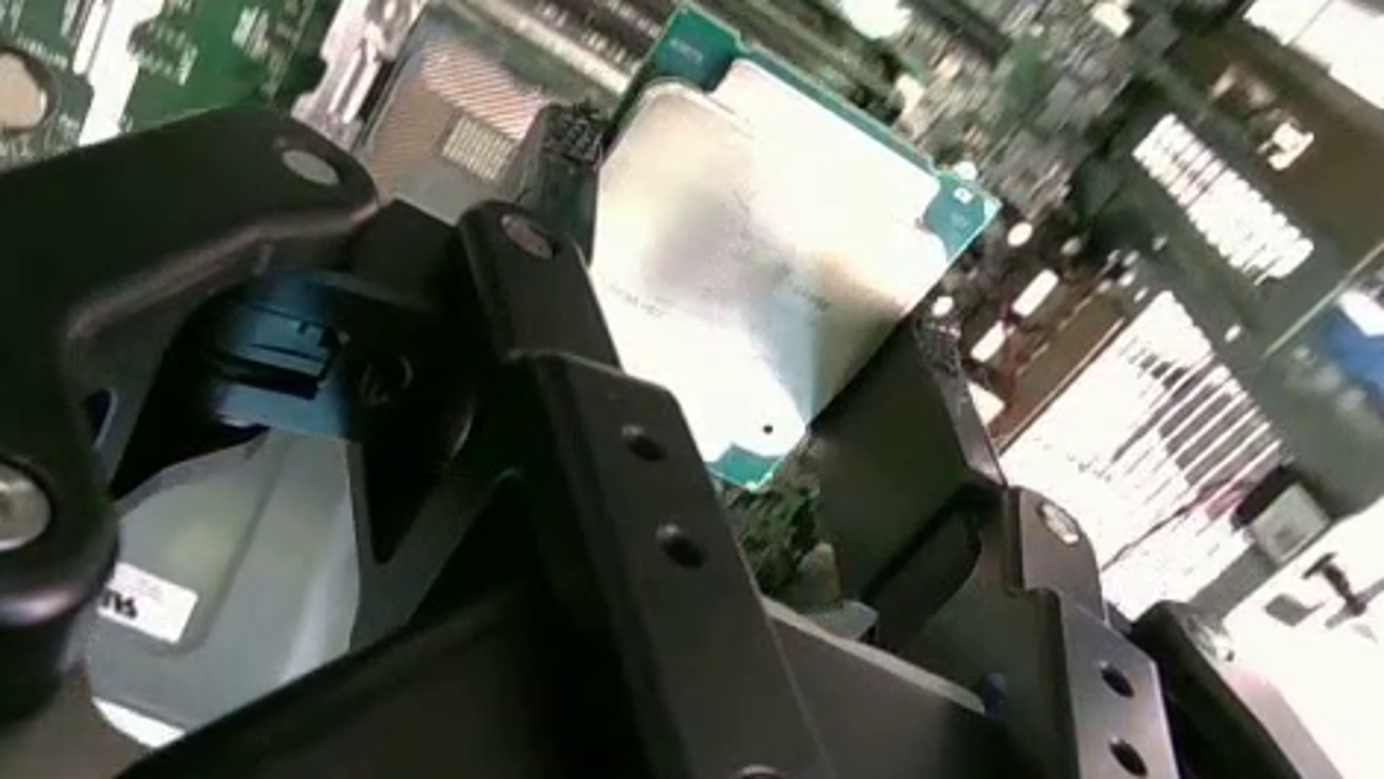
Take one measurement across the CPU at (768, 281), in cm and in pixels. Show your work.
True size ≈ 4.4 cm
Edge pixels: (596, 176), (877, 348)
Size in pixels = √((877 - 596)² + (348 - 176)²) = 329 px
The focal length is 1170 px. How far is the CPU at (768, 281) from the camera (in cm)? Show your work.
Depth = focal length · true size / size in pixels = 1170 · 4.4 / 329 = 15.6 cm
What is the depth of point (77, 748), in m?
0.07
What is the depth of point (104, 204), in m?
0.09
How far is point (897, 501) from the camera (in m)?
0.14
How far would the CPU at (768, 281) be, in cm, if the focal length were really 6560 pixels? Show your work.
Depth = focal length · true size / size in pixels = 6560 · 4.4 / 329 = 87.7 cm
